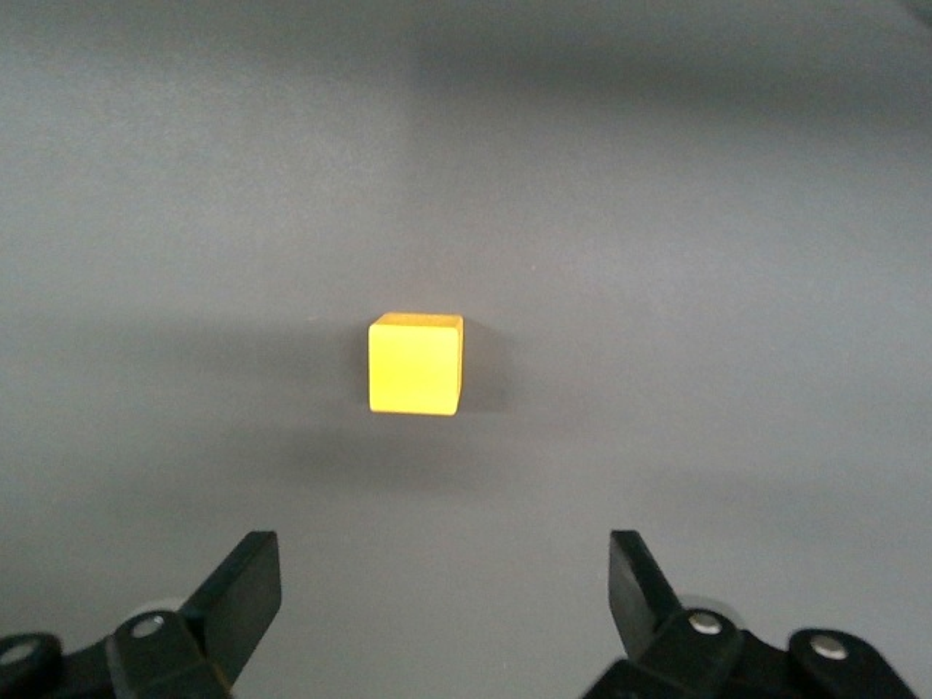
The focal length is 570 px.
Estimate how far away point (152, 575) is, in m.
0.404
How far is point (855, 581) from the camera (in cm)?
38.6
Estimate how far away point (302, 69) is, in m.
0.333
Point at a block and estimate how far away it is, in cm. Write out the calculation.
Pixel: (415, 348)
Opposite edges: (369, 364), (460, 364)
Apparent size = 460 - 369 = 91 px
True size ≈ 5.1 cm
Depth = focal length × true size / apparent size = 570 × 5.1 / 91 = 31.9 cm
